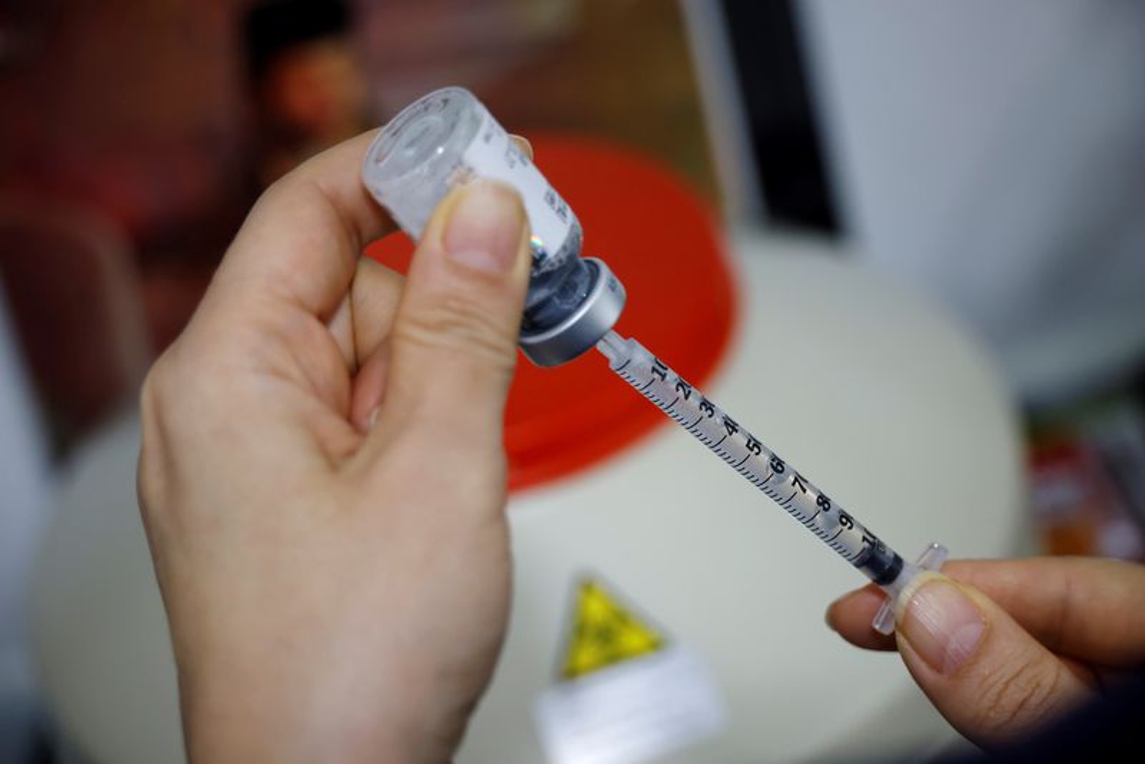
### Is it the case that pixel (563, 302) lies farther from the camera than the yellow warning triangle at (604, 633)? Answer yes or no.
no

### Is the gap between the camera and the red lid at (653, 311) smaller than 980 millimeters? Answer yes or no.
yes

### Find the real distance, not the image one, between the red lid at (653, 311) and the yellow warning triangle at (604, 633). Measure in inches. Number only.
5.3

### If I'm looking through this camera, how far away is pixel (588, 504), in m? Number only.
0.710

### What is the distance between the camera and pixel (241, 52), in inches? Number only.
34.6

